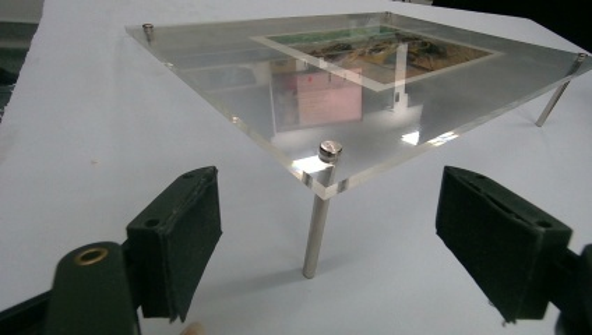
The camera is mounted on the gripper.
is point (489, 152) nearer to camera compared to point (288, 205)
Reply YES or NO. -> NO
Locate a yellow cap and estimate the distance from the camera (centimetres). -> Yellow cap not visible
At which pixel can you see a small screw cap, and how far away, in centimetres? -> (331, 150), 11 cm
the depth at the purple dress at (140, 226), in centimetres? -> Not in the image
